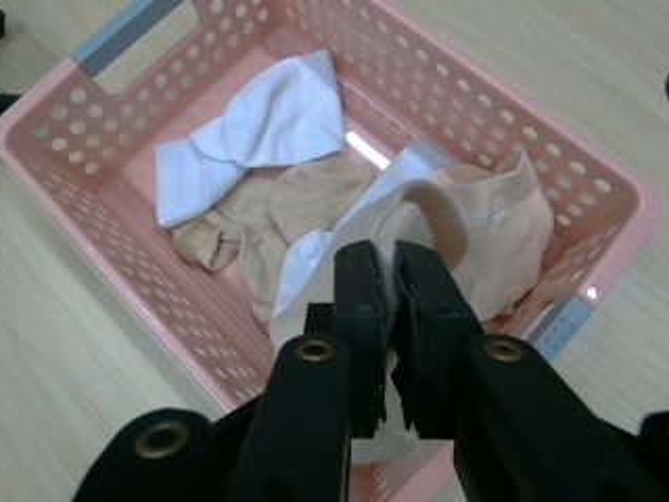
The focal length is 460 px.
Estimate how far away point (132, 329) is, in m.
0.298
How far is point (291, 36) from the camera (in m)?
0.346
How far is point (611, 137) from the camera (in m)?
0.308
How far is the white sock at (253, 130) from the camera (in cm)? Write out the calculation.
Actual size ≈ 13.8 cm
Edge pixels: (157, 175), (338, 92)
Size in the image = sqrt((338 - 157)^2 + (175 - 92)^2) = 199 px
Depth = focal length * actual size / size in the image = 460 * 13.8 / 199 = 31.9 cm
